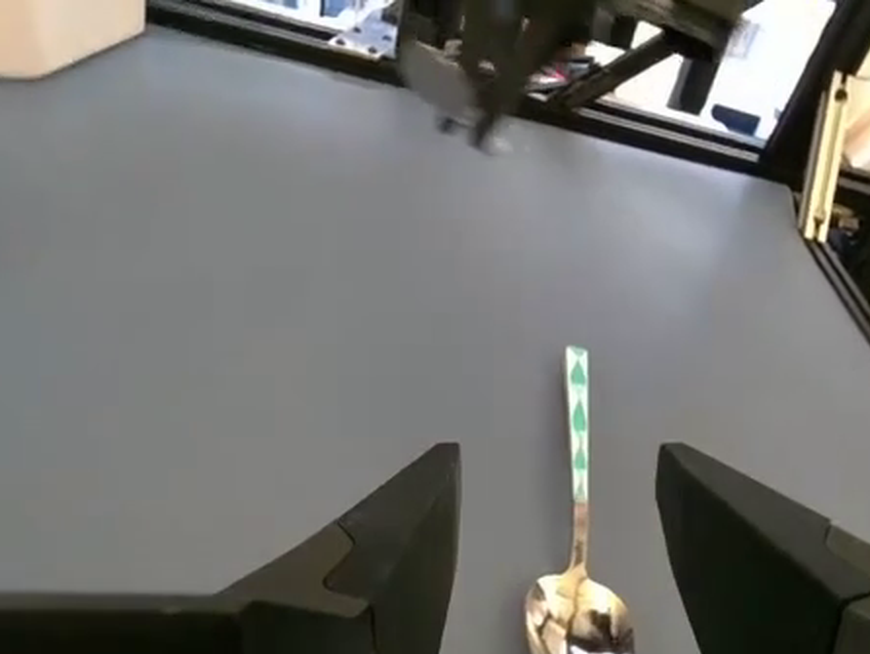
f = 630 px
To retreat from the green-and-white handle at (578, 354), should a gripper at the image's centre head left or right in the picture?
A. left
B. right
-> A
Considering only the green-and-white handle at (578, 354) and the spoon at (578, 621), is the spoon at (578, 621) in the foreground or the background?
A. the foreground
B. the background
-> A
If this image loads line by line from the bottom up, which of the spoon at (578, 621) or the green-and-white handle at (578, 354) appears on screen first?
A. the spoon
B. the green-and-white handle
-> A
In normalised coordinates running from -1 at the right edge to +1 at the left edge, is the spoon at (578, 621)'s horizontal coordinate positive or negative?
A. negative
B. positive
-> A
